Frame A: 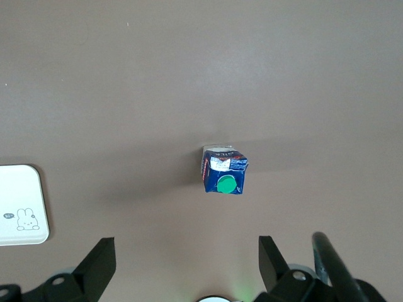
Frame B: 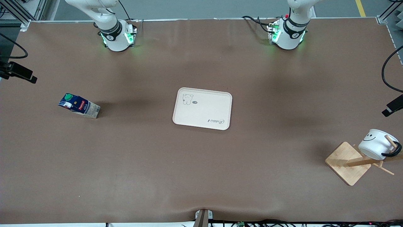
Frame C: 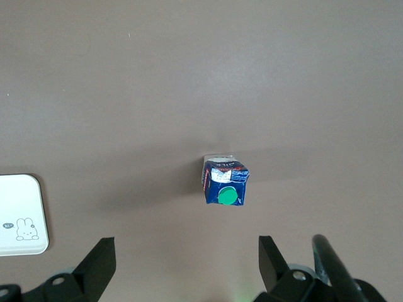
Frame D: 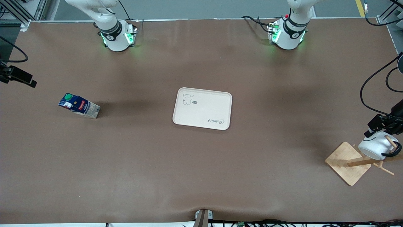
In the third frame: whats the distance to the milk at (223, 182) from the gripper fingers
25.5 centimeters.
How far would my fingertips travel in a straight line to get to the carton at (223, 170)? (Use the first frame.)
25.8 centimeters.
